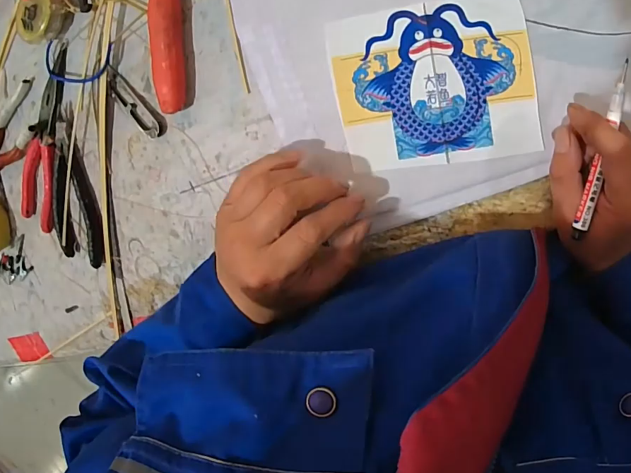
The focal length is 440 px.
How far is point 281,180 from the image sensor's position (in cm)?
28.5

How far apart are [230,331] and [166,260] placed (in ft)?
0.39

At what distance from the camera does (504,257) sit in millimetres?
267

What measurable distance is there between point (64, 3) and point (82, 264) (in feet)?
0.90

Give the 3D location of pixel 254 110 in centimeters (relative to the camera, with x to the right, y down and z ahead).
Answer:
(-5.0, -9.7, 33.2)

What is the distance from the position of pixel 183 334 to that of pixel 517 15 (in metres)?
0.35

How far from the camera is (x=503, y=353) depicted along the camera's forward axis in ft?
0.55

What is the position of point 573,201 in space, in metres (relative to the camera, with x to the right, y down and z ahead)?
(0.173, -0.020, 0.259)

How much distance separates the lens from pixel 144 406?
0.23 meters

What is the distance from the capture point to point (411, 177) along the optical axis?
0.32 m

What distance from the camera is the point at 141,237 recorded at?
41.0 cm

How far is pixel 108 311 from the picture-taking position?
0.46 metres

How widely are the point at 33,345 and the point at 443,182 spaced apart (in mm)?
614

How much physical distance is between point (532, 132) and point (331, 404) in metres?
0.24

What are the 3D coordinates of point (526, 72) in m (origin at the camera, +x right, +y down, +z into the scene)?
(0.150, -0.117, 0.273)

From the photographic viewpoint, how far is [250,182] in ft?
0.97

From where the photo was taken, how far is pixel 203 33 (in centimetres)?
31.7
